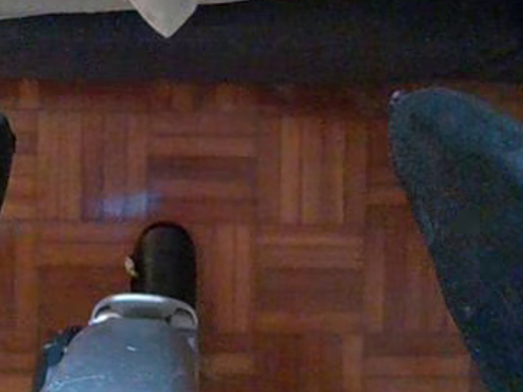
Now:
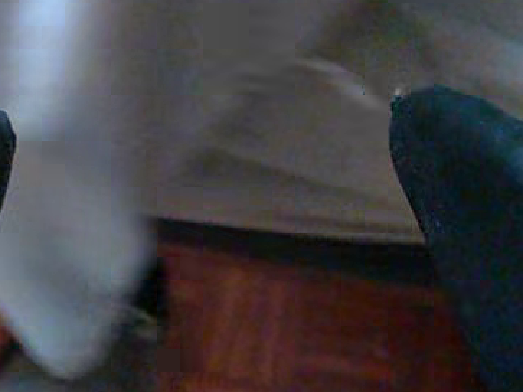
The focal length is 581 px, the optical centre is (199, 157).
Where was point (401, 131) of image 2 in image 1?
on the gripper
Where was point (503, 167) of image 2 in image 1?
on the gripper
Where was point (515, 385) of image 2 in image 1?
on the gripper
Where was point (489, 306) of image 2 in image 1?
on the gripper
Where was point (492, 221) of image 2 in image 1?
on the gripper
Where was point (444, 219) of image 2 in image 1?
on the gripper
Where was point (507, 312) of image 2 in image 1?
on the gripper
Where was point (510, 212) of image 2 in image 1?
on the gripper
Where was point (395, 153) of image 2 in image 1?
on the gripper
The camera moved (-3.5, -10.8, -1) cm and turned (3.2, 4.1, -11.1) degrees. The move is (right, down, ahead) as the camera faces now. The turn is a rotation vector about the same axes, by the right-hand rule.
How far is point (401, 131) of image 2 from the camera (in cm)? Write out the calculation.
In image 1: it moves with the camera, so can't triangulate
Estimated depth ≈ 9.9 cm
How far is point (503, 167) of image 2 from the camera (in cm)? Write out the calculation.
In image 1: it moves with the camera, so can't triangulate
Estimated depth ≈ 7.1 cm
